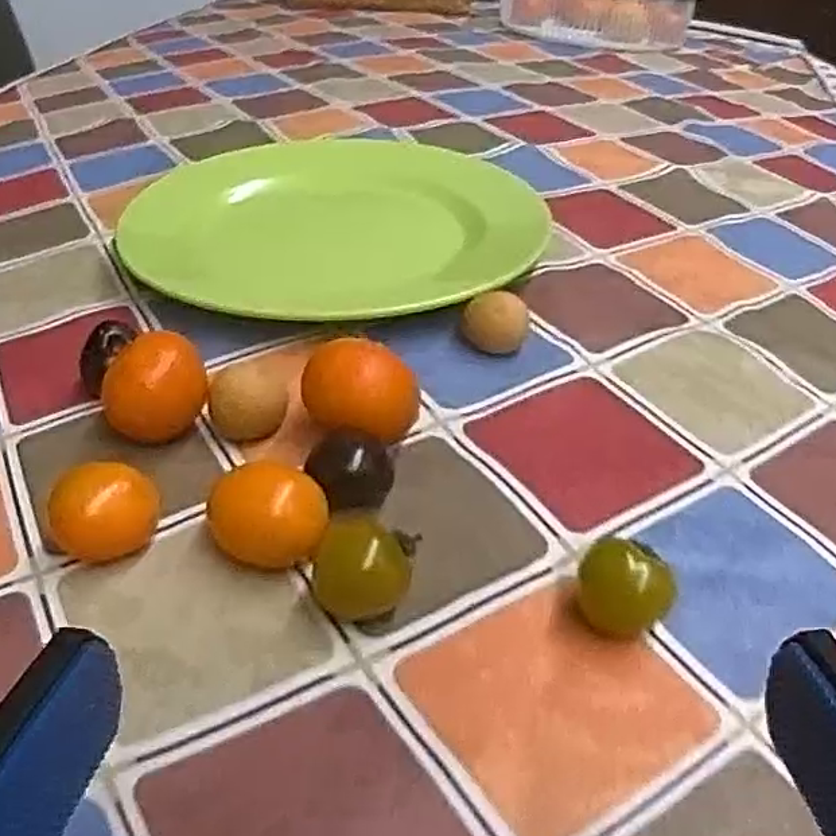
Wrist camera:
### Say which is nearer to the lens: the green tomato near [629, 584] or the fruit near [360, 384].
green tomato

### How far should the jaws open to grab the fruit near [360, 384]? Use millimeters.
40

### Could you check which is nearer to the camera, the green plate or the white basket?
green plate

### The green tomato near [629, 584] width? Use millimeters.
28

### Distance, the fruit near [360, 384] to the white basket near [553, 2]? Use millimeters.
773

